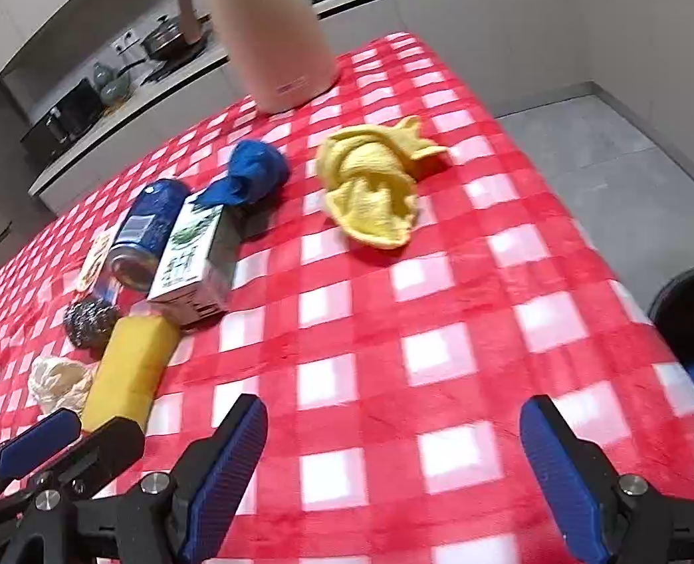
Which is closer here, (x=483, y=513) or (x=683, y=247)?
(x=483, y=513)

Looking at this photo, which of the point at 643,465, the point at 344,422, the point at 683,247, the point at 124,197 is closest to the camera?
the point at 643,465

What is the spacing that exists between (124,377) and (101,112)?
2.31 metres

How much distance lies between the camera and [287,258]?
30.4 centimetres

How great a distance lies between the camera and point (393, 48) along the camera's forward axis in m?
0.53

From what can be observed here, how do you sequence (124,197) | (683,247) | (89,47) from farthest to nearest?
(89,47), (683,247), (124,197)

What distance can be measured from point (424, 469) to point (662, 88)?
1695 mm

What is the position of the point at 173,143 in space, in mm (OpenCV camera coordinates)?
(-306, -238, 636)

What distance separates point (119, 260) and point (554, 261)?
0.33 m

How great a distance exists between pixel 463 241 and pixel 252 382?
0.520ft

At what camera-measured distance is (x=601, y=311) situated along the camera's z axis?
0.18 m

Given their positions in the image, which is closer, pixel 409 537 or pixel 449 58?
pixel 409 537

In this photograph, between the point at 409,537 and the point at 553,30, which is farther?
the point at 553,30

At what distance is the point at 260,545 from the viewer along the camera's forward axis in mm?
174

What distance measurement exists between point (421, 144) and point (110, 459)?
11.38 inches

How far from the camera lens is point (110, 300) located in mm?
375

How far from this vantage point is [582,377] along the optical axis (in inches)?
6.51

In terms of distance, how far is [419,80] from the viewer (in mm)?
423

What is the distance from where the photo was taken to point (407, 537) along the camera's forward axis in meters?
0.15

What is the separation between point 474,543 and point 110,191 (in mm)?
752

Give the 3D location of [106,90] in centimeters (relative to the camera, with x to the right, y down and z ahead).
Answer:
(-136.3, -105.1, 180.6)

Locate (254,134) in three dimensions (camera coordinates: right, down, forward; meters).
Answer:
(-0.121, -0.188, 0.490)

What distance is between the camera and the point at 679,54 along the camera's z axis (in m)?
0.89
